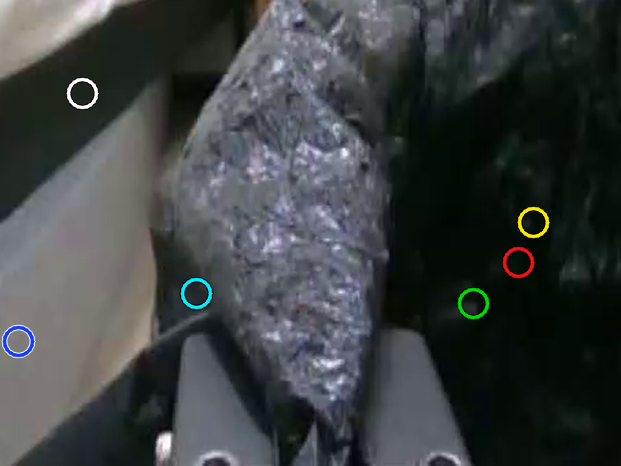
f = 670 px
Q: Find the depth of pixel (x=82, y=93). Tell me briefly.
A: 79.7 centimetres from the camera.
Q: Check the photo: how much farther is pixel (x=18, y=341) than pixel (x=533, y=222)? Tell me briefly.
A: 45.1 centimetres behind.
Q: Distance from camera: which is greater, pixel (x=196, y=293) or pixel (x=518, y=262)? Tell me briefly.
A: Pixel (x=518, y=262), by depth.
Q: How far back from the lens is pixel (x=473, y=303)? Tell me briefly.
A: Pixel (x=473, y=303) sits about 19.3 centimetres away.
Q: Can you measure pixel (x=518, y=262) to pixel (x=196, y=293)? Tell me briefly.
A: About 10.7 centimetres, straight-line.
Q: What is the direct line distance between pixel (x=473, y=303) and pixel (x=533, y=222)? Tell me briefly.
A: Just about 2.2 centimetres.
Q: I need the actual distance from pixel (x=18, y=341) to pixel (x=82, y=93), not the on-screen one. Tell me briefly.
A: Estimated: 26.0 centimetres.
